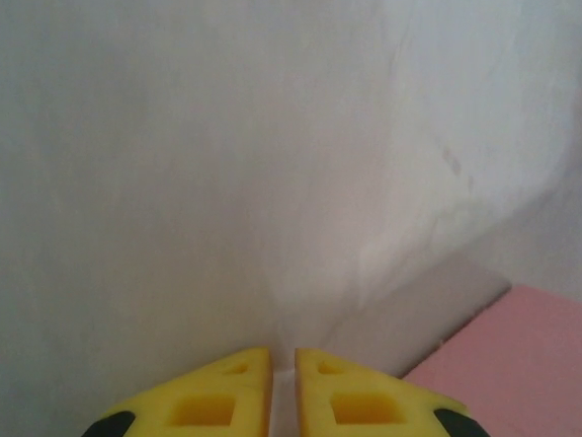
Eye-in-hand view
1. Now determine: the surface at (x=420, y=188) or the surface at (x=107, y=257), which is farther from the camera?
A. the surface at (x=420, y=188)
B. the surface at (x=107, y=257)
A
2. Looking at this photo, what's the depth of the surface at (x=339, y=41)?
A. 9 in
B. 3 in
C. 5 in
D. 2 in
B
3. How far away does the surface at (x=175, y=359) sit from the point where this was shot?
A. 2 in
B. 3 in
B
